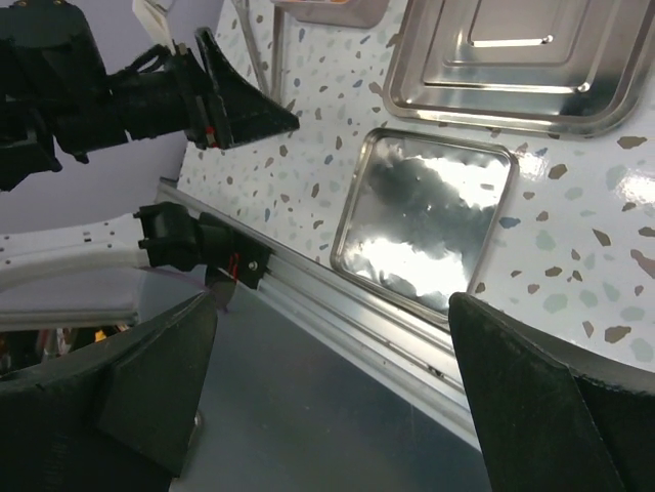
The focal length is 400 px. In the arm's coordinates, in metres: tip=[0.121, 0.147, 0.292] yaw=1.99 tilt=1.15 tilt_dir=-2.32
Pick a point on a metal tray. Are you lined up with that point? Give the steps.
Metal tray: pixel (426, 194)
Going straight down, the gripper lands at: (540, 301)
Gap right in the image ≈ -0.110 m
Gap up in the image ≈ 0.118 m
Image right, in the arm's axes = (cos(yaw), sin(yaw)) = (cos(1.99), sin(1.99)) = (-0.407, 0.913)
Image up, in the arm's axes = (-sin(yaw), cos(yaw)) = (-0.913, -0.407)
Move = gap right × image right + gap up × image up = -0.110 × (-0.407, 0.913) + 0.118 × (-0.913, -0.407) = (-0.063, -0.148) m
Target = tip + move = (0.121, 0.147) + (-0.063, -0.148) = (0.058, -0.001) m
Length of the move = √((-0.063)² + (-0.148)²) = 0.161 m
Lined up (within 0.02 m)? 0.161 ≥ 0.02, so no
